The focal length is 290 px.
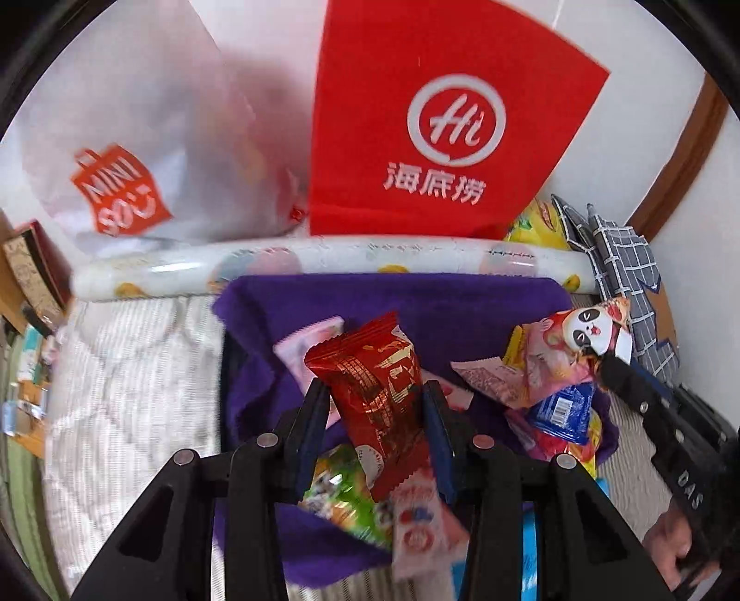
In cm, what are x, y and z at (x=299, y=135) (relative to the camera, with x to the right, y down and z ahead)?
(-8.7, -20.5, 27.1)

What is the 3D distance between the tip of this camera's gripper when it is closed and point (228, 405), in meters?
0.100

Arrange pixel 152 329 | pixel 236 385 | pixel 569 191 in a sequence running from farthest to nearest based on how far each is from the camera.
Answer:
pixel 569 191 → pixel 152 329 → pixel 236 385

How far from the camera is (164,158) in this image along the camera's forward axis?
0.133 m

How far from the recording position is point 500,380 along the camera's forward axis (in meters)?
0.198

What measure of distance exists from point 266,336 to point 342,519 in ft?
0.460

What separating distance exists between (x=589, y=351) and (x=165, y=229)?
1.051ft

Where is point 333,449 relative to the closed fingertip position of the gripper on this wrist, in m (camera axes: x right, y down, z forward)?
(-0.023, 0.040, 0.014)

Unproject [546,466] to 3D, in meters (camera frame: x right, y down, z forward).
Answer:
(0.052, 0.047, 0.067)

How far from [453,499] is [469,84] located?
0.804 feet

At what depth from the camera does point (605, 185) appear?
1.207 feet

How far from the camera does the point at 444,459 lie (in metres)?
0.076

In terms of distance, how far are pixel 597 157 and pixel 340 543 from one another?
1.986ft

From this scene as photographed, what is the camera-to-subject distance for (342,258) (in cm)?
22.6

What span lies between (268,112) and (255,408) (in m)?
0.292

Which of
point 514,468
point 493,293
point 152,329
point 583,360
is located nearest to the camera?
point 514,468

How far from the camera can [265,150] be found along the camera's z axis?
21.6 centimetres

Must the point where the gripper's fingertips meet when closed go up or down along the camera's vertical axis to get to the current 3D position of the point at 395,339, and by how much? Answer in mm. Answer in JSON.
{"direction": "up", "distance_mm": 24}

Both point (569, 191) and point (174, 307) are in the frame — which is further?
point (569, 191)

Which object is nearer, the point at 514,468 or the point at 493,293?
the point at 514,468

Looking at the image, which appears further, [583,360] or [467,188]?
[467,188]

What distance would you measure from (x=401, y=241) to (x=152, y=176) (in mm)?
213

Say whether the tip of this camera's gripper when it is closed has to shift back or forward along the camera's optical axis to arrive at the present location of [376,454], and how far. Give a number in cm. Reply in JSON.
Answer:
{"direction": "back", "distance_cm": 2.8}

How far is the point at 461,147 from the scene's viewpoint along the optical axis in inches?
8.02

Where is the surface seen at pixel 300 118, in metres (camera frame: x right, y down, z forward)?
(-0.084, -0.219, 0.254)

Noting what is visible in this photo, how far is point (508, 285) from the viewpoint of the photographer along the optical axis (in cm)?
26.9

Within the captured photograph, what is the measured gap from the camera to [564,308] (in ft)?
0.897
